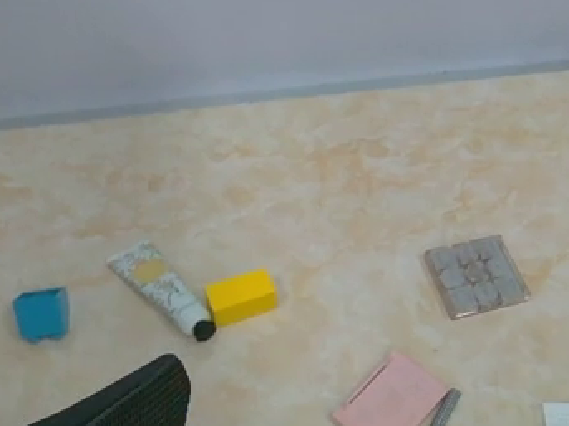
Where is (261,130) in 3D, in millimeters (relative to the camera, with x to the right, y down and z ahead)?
(-19, -78, 708)

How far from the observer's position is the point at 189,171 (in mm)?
674

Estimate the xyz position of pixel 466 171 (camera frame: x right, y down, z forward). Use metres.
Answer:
(0.174, -0.040, 0.670)

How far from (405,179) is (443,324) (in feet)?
0.514

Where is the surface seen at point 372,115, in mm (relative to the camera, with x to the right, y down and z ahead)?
(89, -97, 720)

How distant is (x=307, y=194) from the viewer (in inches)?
25.77

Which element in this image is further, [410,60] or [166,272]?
[410,60]

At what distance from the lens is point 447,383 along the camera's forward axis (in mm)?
530

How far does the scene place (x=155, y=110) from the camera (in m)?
0.753

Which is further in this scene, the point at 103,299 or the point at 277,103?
the point at 277,103

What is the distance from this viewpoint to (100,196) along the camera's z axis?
25.83 inches

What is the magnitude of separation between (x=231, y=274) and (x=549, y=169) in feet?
1.048

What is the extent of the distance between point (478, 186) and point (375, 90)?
15.7 centimetres

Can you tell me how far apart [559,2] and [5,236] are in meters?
0.583

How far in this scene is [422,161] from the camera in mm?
679

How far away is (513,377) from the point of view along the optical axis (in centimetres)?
53.0

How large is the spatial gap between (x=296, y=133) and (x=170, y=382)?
1.895ft

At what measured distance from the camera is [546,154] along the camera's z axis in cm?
68.2

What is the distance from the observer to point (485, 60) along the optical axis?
78.7 centimetres

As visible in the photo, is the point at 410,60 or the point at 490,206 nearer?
the point at 490,206

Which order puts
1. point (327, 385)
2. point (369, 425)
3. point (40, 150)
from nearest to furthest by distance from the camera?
point (369, 425), point (327, 385), point (40, 150)

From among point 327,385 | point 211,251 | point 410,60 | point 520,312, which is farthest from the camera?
point 410,60

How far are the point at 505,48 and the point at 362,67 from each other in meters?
0.162
